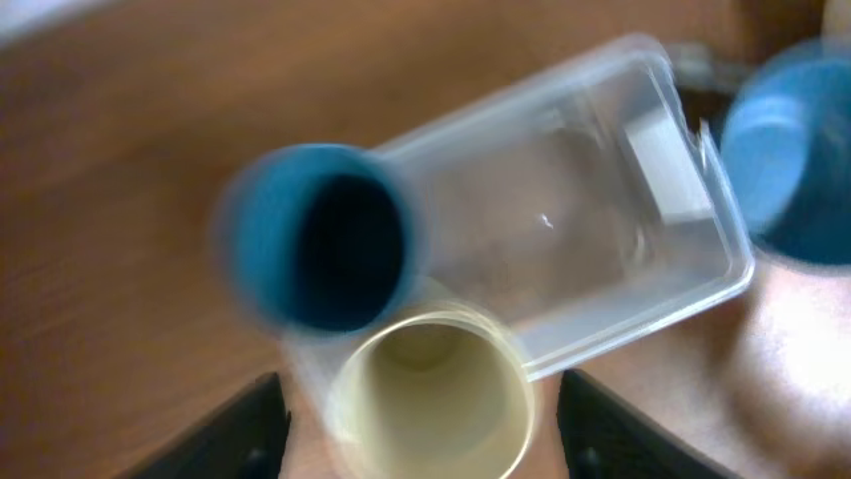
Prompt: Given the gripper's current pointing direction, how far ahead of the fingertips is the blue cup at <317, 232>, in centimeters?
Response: 18.0

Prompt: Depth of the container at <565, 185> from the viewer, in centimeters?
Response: 39.4

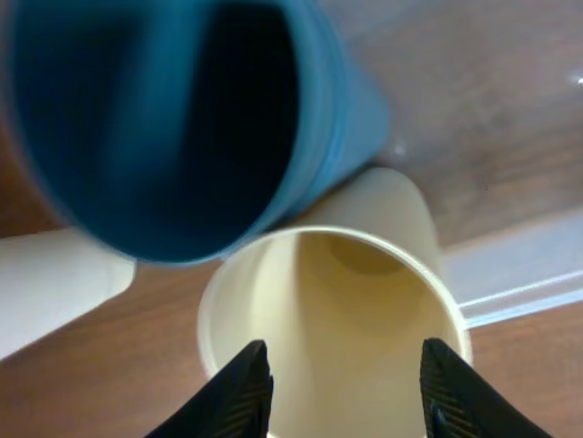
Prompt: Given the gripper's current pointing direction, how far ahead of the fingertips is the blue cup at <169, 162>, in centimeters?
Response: 7.0

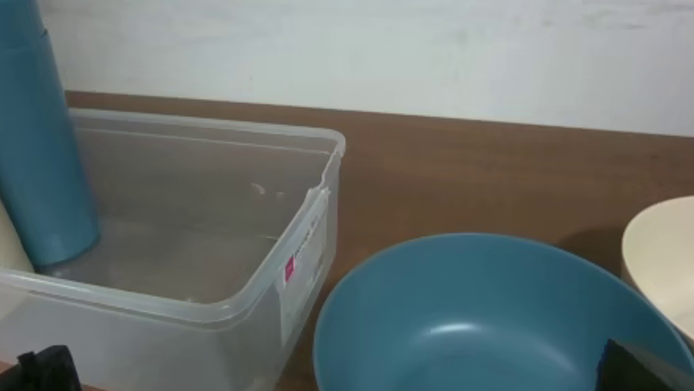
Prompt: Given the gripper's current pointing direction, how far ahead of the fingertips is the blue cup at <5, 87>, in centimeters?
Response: 24.8

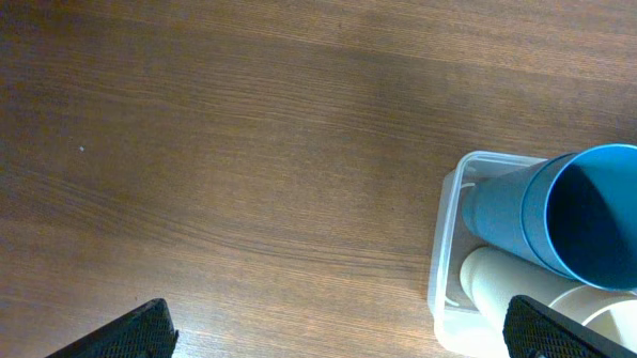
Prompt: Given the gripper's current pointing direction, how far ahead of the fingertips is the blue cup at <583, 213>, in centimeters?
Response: 18.4

